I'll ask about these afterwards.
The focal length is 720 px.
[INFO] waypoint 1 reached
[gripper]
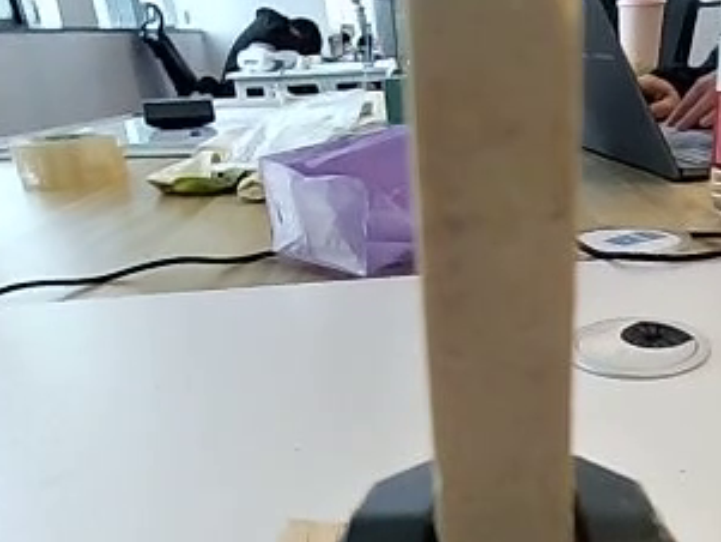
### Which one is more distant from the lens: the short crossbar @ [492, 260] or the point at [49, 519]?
the point at [49, 519]

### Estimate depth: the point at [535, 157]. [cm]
6.1 cm

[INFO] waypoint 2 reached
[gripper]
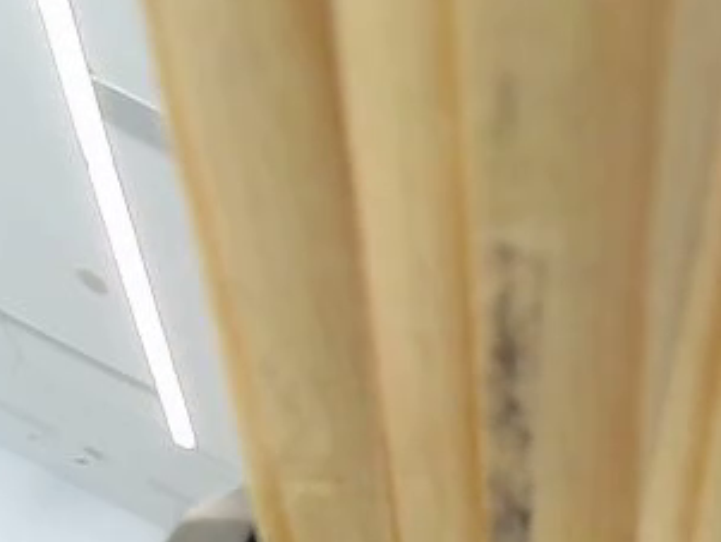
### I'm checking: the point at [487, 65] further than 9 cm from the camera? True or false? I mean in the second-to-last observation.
false

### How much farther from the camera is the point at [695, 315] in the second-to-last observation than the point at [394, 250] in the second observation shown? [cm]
32.3 cm

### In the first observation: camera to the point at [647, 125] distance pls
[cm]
75.3 cm

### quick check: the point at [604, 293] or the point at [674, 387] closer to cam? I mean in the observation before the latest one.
the point at [674, 387]

